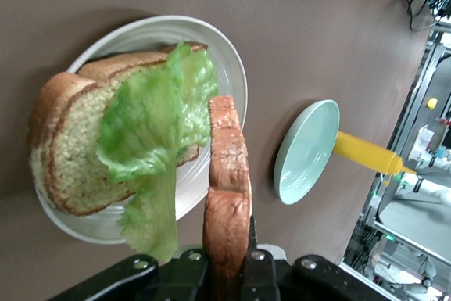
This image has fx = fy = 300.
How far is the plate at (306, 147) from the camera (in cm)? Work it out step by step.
Real size ~ 18.9 cm
Edge pixels: (280, 199), (330, 100)
Apparent size = sqrt((330 - 280)**2 + (199 - 100)**2) = 111 px
Distance from the camera = focal length * real size / apparent size = 300 * 18.9 / 111 = 51.1 cm
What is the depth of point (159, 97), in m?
0.204
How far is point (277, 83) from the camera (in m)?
0.410
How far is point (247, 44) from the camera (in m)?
0.331
